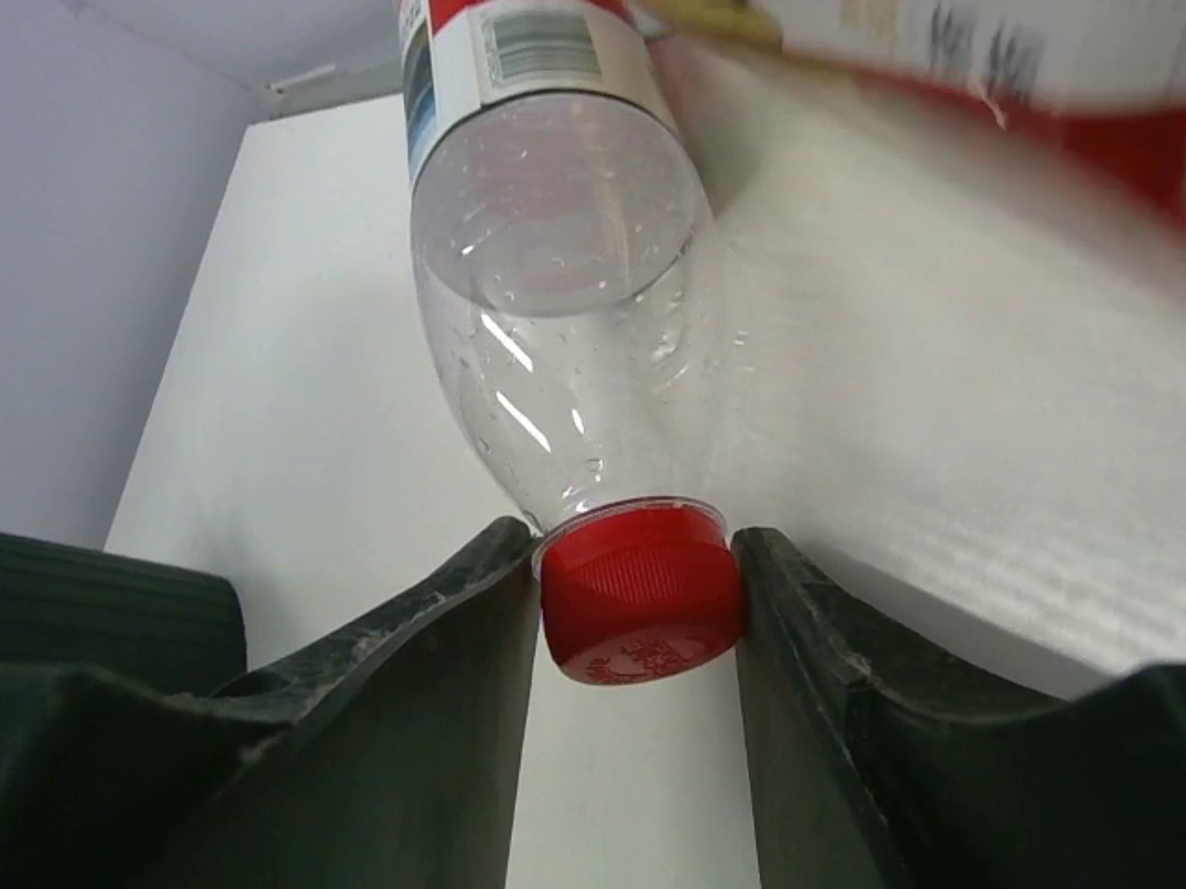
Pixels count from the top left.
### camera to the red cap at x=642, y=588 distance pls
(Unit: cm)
11.0cm

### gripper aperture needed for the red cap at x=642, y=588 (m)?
0.028m

